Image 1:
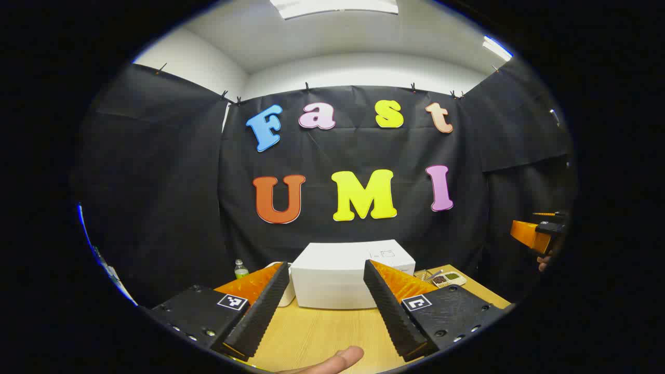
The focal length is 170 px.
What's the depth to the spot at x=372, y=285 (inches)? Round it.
around 5 inches
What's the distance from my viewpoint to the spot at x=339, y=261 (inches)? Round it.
around 19 inches
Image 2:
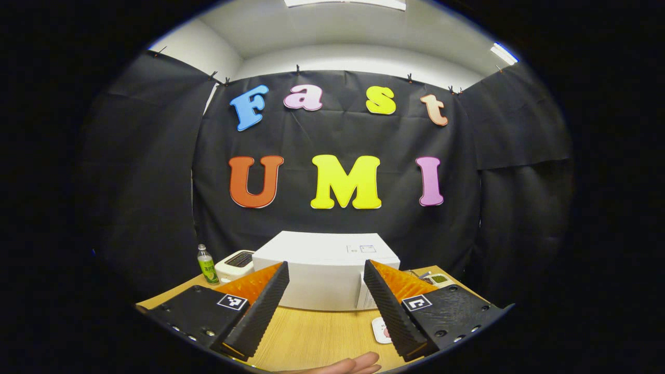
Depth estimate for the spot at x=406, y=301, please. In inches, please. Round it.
around 3 inches
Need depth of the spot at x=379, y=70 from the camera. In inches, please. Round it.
around 33 inches
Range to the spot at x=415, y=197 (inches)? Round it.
around 30 inches
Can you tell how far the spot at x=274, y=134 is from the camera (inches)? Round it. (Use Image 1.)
around 37 inches
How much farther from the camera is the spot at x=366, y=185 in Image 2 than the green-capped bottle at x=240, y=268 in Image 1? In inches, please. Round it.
11 inches
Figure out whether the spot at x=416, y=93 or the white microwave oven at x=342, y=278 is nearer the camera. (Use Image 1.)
the white microwave oven at x=342, y=278
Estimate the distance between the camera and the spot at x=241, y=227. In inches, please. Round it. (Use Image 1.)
around 33 inches
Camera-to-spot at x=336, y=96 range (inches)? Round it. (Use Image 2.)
around 32 inches
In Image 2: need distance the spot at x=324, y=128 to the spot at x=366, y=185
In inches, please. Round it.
around 16 inches
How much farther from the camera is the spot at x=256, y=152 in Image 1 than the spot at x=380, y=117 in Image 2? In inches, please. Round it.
5 inches
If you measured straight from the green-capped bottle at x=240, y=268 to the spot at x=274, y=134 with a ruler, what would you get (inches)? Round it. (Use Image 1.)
around 33 inches
